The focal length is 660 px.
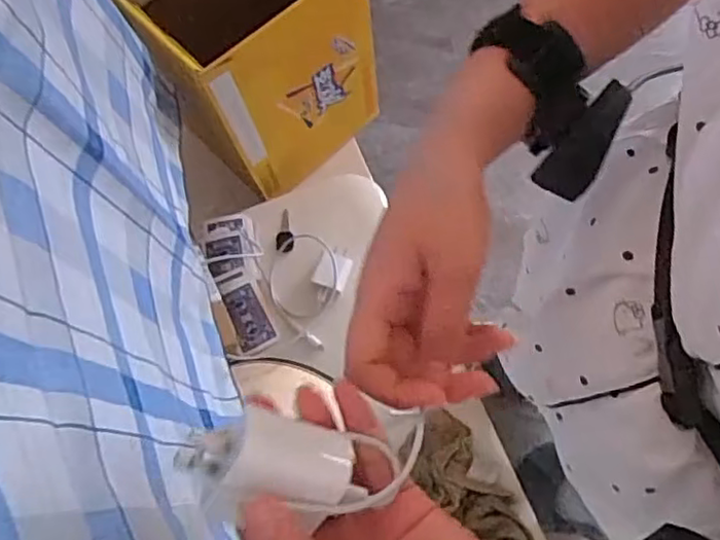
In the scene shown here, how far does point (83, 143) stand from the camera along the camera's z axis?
431mm

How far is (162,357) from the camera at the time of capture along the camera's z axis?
0.490 m

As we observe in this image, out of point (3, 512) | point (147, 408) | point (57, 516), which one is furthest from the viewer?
point (147, 408)

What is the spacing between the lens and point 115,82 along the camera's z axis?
0.543 meters

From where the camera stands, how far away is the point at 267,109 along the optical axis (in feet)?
2.525

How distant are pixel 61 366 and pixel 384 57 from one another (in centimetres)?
123.4

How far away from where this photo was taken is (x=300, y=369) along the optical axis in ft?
2.589

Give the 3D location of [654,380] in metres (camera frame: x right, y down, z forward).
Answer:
(0.147, 0.055, 0.322)

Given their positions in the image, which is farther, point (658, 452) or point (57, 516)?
point (658, 452)

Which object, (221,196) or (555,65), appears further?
(221,196)

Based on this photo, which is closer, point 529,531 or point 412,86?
point 529,531

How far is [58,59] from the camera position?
1.360ft

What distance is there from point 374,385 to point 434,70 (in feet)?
4.025

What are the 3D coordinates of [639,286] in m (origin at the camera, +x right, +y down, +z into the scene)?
(0.143, 0.009, 0.328)

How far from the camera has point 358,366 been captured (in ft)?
0.993

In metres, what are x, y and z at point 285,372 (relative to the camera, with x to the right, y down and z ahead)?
(-0.083, 0.116, 0.785)

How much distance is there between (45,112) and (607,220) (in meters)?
0.327

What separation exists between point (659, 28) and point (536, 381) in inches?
8.72

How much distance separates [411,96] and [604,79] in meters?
1.078

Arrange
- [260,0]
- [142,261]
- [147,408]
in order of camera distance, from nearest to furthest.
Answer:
[147,408]
[142,261]
[260,0]

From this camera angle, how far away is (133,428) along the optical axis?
373 millimetres

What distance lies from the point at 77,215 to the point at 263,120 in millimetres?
387

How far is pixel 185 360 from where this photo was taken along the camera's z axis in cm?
55.2
